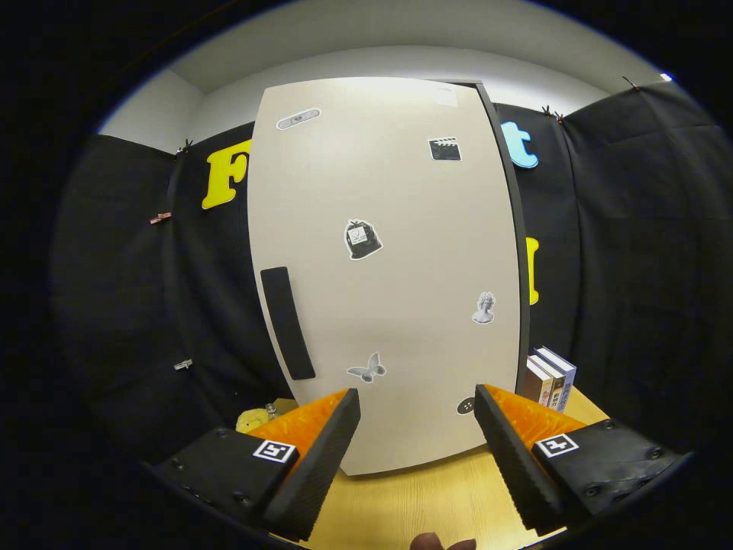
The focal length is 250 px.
the spot at pixel [570, 186] camera depth - 72 centimetres
the spot at pixel [363, 333] camera depth - 27 centimetres
the spot at pixel [412, 257] camera depth - 26 centimetres
the spot at pixel [461, 312] camera depth - 27 centimetres
the spot at pixel [540, 319] camera depth - 81 centimetres
the spot at pixel [605, 400] camera depth - 53 centimetres
